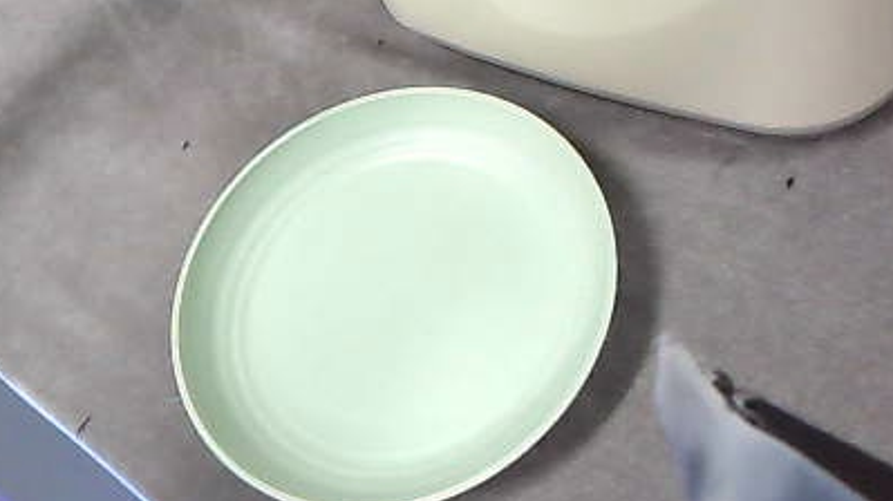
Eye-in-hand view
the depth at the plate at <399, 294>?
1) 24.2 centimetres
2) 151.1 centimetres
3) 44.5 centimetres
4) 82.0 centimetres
3) 44.5 centimetres
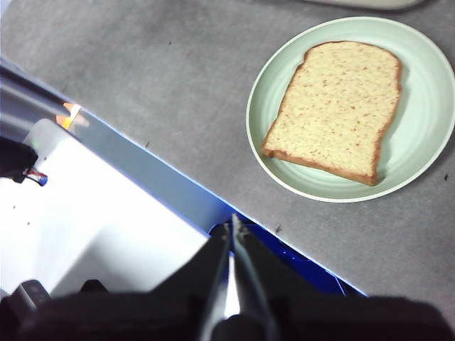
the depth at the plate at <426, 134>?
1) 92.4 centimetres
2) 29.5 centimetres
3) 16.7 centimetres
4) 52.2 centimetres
2) 29.5 centimetres
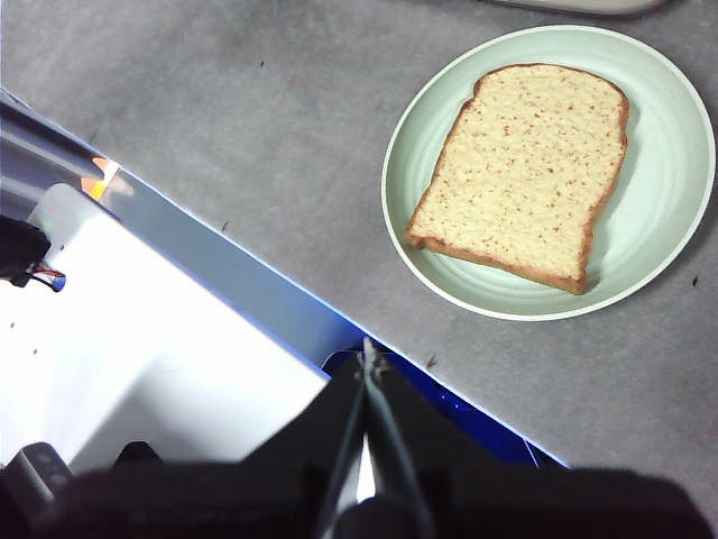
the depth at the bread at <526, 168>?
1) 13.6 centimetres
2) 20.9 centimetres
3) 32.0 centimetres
3) 32.0 centimetres
